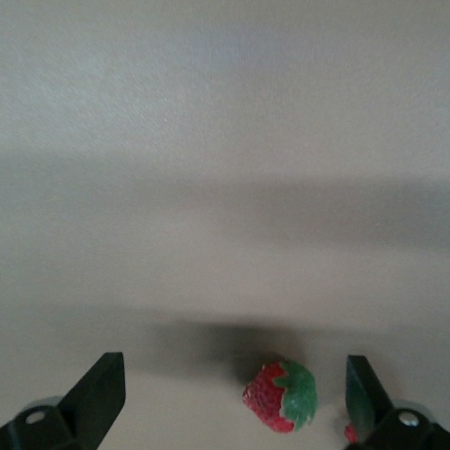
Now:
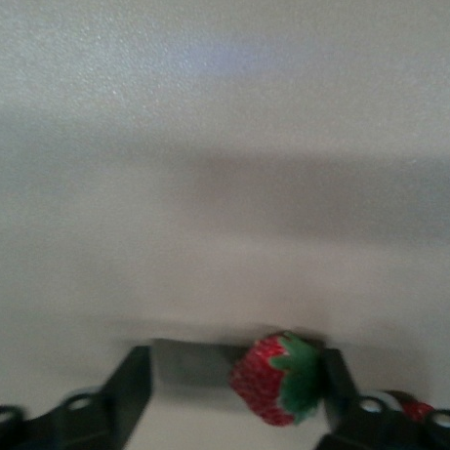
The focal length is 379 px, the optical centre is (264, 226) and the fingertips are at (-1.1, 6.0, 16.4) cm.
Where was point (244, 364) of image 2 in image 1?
[253, 385]
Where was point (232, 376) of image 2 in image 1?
[245, 394]
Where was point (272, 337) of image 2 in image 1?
[275, 362]
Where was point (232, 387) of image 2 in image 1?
[245, 401]
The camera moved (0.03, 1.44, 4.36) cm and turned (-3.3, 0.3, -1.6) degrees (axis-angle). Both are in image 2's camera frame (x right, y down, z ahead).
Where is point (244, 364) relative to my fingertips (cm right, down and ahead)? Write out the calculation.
Same point in image 1: (253, 385)
Lens distortion: small
Corrected for the turn = (253, 385) rotated by (3.3, -0.3, 1.6) degrees = (247, 360)
Disparity in y = 360 - 364 = -4 px, too small to triangulate
Depth ≈ 14.4 cm
Right of the camera = (x - centre x) * depth / focal length = (244 - 264) * 14.4 / 379 = -0.8 cm
Down from the camera = (y - centre y) * depth / focal length = (364 - 226) * 14.4 / 379 = 5.2 cm
Offset = (right, down, depth) - fingertips = (-0.8, 5.2, 14.4) - (-1.1, 6.0, 16.4) = (0.3, -0.8, -2.0) cm
Is that point where the fingertips would close? yes
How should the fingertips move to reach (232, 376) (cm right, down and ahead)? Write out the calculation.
Same point in image 1: (245, 394)
Lens distortion: small
Corrected for the turn = (245, 394) rotated by (3.3, -0.3, 1.6) degrees = (239, 368)
Disparity in y = 368 - 376 = -8 px, too small to triangulate
Depth ≈ 14.9 cm
Right of the camera = (x - centre x) * depth / focal length = (232 - 264) * 14.9 / 379 = -1.3 cm
Down from the camera = (y - centre y) * depth / focal length = (376 - 226) * 14.9 / 379 = 5.9 cm
Offset = (right, down, depth) - fingertips = (-1.3, 5.9, 14.9) - (-1.1, 6.0, 16.4) = (-0.2, -0.1, -1.5) cm
Is that point where the fingertips would close? yes
